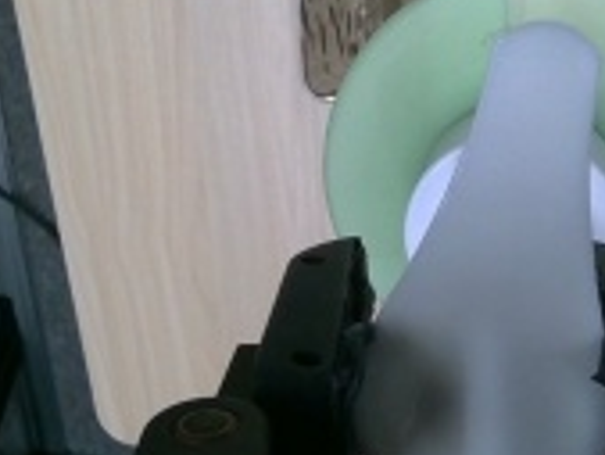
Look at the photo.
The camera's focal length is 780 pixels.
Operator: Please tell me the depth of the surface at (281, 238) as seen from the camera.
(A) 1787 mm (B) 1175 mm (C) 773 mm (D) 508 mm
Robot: D
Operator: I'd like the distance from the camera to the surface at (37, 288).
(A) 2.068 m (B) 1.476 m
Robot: B
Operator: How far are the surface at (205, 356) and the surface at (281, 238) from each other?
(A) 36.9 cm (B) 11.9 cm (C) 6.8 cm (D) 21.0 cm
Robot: B
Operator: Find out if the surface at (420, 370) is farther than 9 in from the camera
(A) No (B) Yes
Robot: A
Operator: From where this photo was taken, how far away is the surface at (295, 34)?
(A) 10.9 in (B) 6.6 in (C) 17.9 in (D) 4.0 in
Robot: C
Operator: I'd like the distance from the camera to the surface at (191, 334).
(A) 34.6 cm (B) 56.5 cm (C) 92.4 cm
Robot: B
